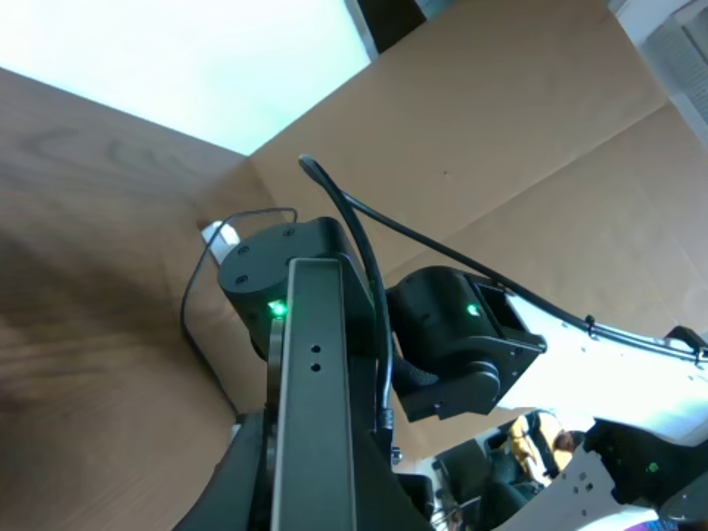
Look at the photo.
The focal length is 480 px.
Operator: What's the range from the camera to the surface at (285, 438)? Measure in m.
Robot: 0.075
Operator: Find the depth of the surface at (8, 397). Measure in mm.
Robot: 309
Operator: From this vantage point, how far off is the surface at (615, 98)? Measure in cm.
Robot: 95.9
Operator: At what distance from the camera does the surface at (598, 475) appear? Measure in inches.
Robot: 16.5
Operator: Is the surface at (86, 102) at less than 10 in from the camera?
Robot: Nope
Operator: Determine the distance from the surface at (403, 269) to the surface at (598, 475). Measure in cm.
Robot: 66.2
